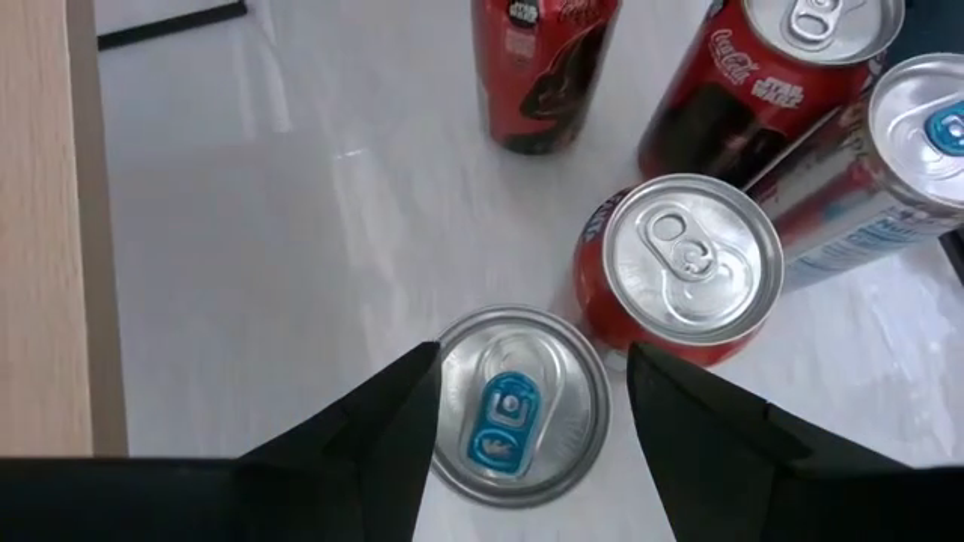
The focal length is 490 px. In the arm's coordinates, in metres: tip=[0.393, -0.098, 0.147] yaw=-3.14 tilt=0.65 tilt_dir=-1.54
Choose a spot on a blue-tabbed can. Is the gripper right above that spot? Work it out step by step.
Blue-tabbed can: pixel (514, 405)
Going straight down, the gripper lands at: (527, 369)
Gap right in the picture ≈ -0.004 m
Gap up in the picture ≈ -0.009 m
Picture right, in the arm's axes = (cos(yaw), sin(yaw)) = (cos(-3.14), sin(-3.14)) = (-1.000, -0.002)
Picture up, in the arm's axes = (-sin(yaw), cos(yaw)) = (0.002, -1.000)
Move = gap right · picture right + gap up · picture up = -0.004 · (-1.000, -0.002) + (-0.009) · (0.002, -1.000) = (0.004, 0.009) m
Goal = tip + move = (0.393, -0.098) + (0.004, 0.009) = (0.397, -0.089) m
Distance to move = √(0.004² + 0.009²) = 0.010 m
Lined up (within 0.02 m)? 0.010 < 0.02, so yes
